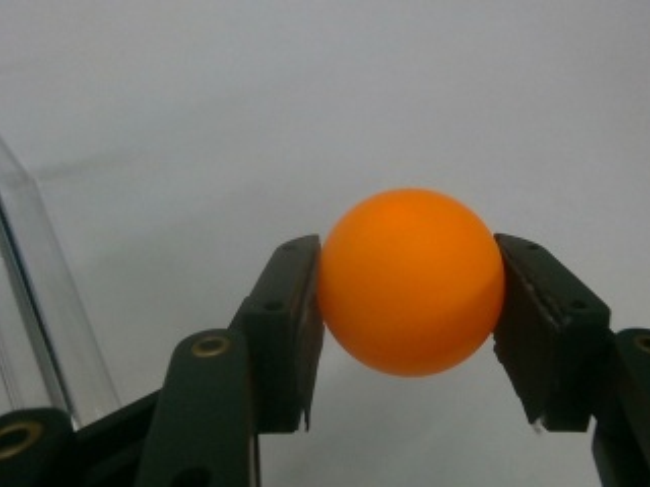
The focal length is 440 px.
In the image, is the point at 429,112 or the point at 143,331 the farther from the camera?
the point at 429,112

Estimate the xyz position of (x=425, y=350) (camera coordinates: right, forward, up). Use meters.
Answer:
(0.017, 0.074, -0.018)

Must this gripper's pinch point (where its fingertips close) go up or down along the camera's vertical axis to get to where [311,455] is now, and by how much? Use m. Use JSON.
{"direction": "down", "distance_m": 0.072}

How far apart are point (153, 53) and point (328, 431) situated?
20.5cm

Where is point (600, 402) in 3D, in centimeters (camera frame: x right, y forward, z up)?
(4.4, 6.7, -2.6)

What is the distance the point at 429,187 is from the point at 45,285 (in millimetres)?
177

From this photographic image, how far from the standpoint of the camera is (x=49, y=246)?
18.5cm

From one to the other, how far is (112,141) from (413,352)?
18.8 cm

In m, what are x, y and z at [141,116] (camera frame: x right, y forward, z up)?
(-0.087, 0.219, 0.061)

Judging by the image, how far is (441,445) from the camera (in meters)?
0.17

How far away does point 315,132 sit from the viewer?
9.22 inches

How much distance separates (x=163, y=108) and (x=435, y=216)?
19.2 centimetres

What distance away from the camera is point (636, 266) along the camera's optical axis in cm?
23.2

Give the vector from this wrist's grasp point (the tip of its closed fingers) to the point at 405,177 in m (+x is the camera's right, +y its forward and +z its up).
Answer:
(0.023, 0.119, 0.043)

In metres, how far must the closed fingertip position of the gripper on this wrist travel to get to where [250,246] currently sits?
0.10

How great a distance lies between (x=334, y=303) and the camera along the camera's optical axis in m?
0.08

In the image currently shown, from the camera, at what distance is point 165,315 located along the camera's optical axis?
0.592 feet

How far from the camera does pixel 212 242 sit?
0.20 m

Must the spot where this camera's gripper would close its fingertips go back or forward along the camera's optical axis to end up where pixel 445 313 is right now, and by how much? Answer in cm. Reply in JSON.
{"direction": "back", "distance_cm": 4.4}

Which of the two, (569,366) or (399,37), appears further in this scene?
(399,37)

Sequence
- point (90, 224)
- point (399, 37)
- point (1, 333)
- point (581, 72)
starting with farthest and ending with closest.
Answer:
1. point (581, 72)
2. point (399, 37)
3. point (90, 224)
4. point (1, 333)

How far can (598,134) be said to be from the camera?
27.5 centimetres

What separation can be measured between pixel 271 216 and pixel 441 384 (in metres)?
0.11

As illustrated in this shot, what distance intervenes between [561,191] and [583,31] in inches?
6.66

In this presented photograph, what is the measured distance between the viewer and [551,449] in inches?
7.10

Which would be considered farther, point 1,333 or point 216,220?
point 216,220

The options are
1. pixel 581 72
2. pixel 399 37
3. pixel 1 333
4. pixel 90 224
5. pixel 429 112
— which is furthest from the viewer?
pixel 581 72
